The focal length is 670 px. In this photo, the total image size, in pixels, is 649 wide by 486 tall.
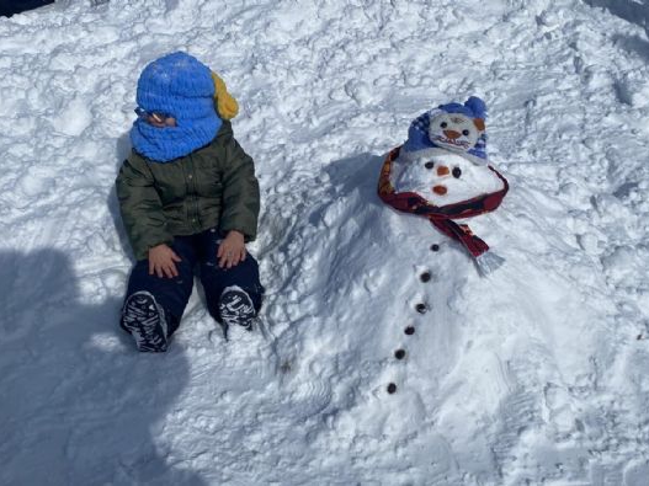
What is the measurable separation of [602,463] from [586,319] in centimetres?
70

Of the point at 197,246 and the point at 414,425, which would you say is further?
the point at 197,246

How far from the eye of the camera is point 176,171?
11.6 feet

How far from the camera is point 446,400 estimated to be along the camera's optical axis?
2.82m

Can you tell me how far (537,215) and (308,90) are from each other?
2.03m

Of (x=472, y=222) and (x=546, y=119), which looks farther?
(x=546, y=119)

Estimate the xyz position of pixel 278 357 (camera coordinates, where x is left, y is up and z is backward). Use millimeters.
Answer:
(213, -536, -3161)

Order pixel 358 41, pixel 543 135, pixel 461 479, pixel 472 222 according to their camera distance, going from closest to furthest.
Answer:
pixel 461 479 → pixel 472 222 → pixel 543 135 → pixel 358 41

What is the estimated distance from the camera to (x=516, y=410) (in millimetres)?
2812

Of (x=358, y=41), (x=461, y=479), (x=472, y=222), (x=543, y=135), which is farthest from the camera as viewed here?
(x=358, y=41)

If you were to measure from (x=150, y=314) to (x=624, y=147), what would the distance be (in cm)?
308

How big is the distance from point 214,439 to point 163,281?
85 cm

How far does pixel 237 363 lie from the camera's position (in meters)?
3.21

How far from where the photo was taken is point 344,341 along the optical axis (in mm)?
3067

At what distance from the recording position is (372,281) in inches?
122

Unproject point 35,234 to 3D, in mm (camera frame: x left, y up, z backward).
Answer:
(1628, 49, -3847)

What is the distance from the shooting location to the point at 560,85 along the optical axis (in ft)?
15.6

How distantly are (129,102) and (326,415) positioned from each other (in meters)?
2.88

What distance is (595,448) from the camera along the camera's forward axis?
107 inches

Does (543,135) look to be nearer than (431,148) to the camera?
No

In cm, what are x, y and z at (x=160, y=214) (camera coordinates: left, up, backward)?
(85, 15, -353)

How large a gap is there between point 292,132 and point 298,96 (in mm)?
374

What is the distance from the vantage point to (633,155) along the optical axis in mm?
4171
